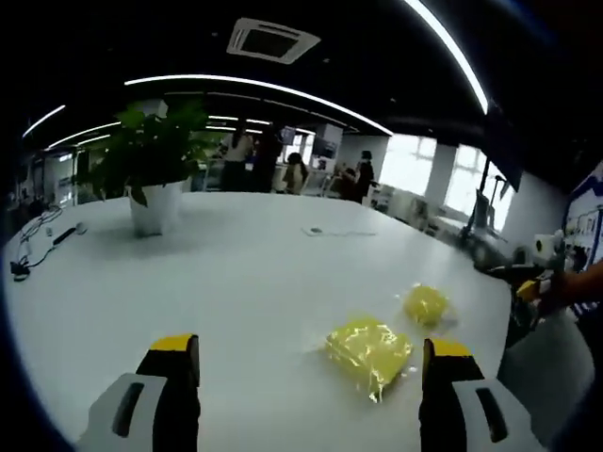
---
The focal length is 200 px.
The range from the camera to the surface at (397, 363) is 16.6 centimeters.
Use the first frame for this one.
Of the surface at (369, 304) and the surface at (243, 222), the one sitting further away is the surface at (243, 222).
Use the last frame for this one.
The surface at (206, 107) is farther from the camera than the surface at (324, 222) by 351.7 centimeters.
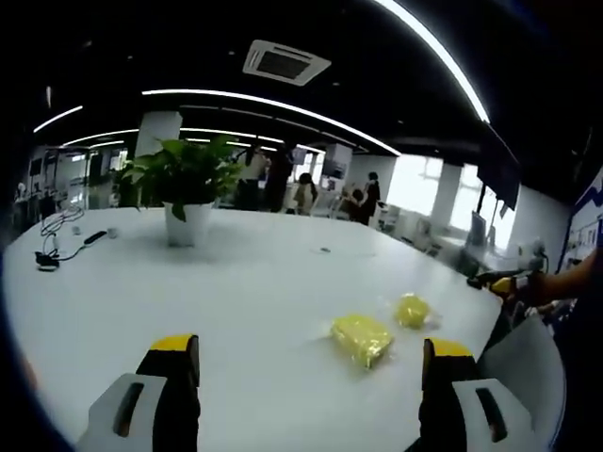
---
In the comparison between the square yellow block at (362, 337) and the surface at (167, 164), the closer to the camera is the square yellow block at (362, 337).
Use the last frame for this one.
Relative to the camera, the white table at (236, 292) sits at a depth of 37.2 centimeters.
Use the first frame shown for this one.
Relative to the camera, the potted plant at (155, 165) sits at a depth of 30.6 centimeters.
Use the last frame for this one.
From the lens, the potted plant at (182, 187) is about 41.5 centimeters away.
